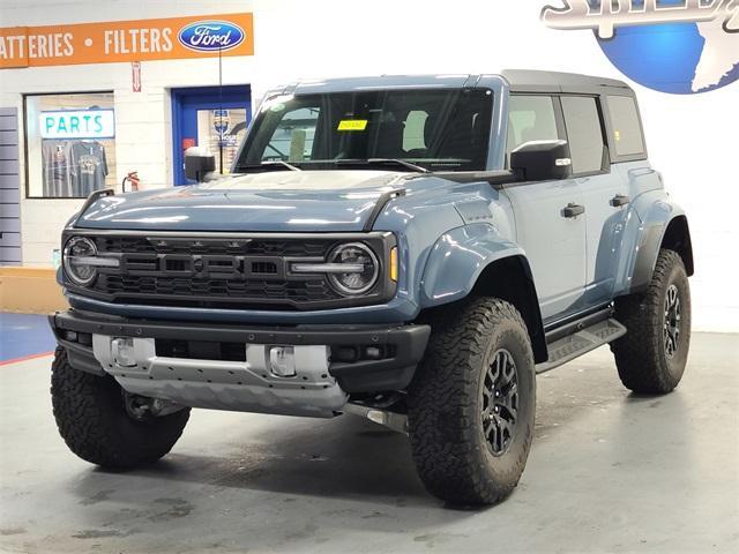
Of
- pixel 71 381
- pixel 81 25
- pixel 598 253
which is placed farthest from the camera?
pixel 81 25

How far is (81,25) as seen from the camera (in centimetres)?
1180

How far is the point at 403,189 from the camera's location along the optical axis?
4.25 meters

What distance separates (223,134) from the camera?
1160 cm

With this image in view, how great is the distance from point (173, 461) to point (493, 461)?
1631 millimetres

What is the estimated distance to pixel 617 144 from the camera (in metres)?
6.33

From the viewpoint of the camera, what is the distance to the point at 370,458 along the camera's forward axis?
516cm

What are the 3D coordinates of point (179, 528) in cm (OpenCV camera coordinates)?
(-70, 93, 417)

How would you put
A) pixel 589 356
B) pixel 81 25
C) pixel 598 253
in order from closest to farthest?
pixel 598 253, pixel 589 356, pixel 81 25

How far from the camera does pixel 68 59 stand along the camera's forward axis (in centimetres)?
1195

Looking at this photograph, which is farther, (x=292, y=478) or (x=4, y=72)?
(x=4, y=72)

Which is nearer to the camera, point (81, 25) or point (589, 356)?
point (589, 356)

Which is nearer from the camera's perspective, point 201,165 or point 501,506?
point 501,506

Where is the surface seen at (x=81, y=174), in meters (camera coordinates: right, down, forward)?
(-3.14, -1.11, 12.29)

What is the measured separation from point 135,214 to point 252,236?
23.1 inches

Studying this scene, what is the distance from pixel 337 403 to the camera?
4137 millimetres

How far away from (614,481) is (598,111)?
234 cm

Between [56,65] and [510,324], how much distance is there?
29.1 feet

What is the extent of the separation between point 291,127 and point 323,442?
5.07ft

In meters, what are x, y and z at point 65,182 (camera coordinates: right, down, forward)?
(-3.33, -1.03, 12.34)

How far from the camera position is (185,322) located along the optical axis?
4.28 meters

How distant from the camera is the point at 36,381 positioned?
7.21 m

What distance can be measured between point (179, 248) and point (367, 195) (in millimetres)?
738
